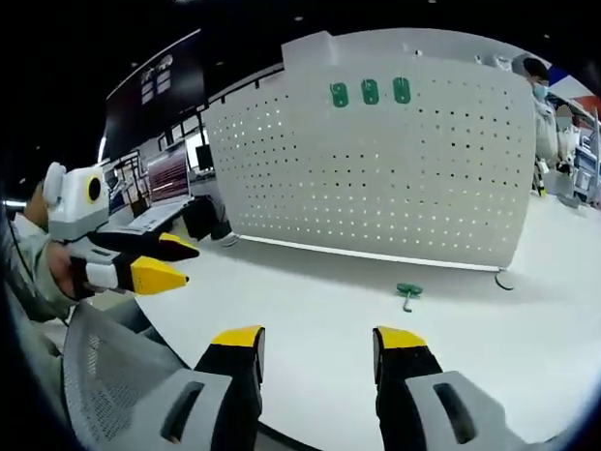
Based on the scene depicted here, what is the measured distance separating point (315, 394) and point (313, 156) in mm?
373

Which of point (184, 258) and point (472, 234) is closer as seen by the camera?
point (184, 258)

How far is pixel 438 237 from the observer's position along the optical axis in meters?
0.307

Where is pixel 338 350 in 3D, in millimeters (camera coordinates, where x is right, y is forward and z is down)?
(47, 228, 163)

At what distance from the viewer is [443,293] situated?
10.44 inches

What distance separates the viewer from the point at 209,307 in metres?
0.339

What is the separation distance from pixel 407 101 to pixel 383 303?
1.047 ft

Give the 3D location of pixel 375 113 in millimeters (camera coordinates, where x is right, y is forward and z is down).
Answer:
(115, 274, -179)

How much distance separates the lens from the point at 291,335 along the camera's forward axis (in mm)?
266

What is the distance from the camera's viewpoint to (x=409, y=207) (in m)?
0.315

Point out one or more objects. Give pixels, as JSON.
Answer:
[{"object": "chair", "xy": [115, 374]}]

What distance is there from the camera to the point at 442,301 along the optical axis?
0.252m

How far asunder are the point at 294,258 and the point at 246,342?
1.187 feet

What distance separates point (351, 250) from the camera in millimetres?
415

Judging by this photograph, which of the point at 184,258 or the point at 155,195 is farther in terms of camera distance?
the point at 155,195

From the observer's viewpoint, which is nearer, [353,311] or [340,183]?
[353,311]

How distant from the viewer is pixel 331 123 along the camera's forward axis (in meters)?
0.318

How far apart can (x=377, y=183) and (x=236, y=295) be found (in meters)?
0.328
